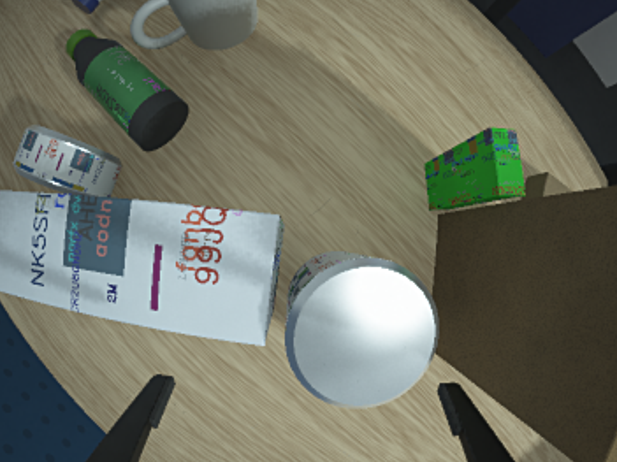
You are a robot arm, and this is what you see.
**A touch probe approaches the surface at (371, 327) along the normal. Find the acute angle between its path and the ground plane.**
90°

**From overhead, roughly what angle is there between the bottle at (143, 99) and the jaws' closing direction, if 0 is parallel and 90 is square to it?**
42°

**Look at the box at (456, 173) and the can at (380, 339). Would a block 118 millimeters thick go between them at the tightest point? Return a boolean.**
False

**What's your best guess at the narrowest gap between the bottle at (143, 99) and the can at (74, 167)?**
17 millimeters

